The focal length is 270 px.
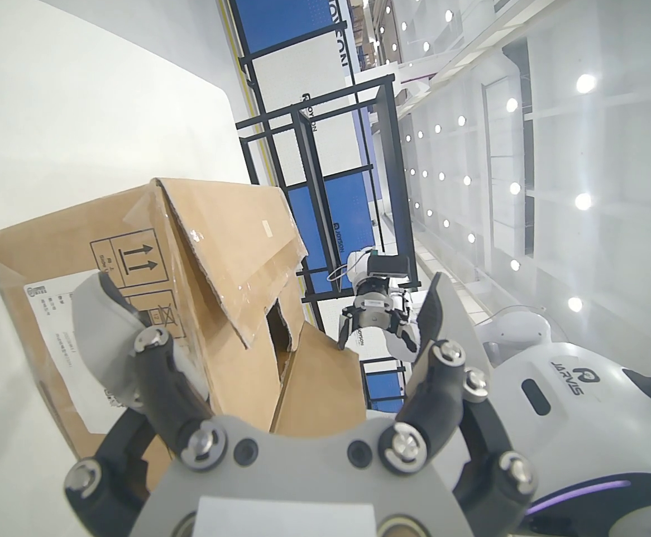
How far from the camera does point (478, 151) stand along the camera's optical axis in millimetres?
5484

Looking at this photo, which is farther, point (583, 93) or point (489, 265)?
point (489, 265)

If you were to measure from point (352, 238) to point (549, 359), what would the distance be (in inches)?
115.31

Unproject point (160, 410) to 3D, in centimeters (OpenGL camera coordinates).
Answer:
(-4.1, -3.5, -6.2)

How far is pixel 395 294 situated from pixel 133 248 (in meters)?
0.48

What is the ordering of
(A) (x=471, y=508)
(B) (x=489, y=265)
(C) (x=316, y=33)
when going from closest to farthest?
(A) (x=471, y=508), (C) (x=316, y=33), (B) (x=489, y=265)

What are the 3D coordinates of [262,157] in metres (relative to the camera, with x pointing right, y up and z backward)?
(-0.707, 1.258, -2.941)

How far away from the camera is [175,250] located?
0.15 metres

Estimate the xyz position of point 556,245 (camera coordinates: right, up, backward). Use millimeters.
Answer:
(3881, 389, -4600)

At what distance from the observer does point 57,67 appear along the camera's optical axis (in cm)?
22.4

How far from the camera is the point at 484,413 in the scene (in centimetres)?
7.8

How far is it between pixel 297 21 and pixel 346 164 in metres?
1.43

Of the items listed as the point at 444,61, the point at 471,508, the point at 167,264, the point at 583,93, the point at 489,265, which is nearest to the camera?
the point at 471,508

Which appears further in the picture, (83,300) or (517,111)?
(517,111)

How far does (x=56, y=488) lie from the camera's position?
0.578 ft

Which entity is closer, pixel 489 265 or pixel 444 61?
pixel 444 61

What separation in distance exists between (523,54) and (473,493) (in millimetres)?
6272

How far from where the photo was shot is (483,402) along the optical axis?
0.266ft

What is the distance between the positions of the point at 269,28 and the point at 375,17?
3.85m

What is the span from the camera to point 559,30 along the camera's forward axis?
3.52 meters

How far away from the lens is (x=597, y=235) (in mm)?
3900

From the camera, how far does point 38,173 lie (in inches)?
7.92

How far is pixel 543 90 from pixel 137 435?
5978mm
